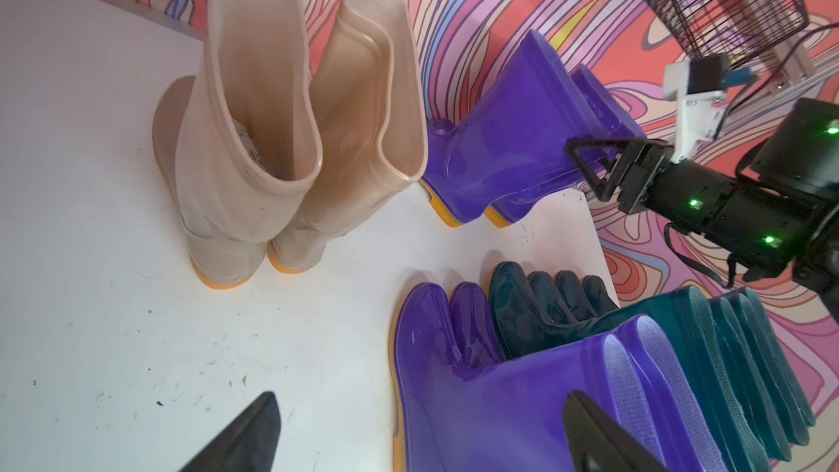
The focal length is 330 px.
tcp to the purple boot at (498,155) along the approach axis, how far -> 0.377 m
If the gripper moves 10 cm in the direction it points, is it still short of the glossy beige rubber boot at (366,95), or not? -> yep
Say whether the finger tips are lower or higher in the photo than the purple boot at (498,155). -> lower
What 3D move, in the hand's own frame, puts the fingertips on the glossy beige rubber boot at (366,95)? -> 0.039 m to the left, 0.062 m up, 0.187 m forward
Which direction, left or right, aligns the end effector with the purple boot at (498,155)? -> right
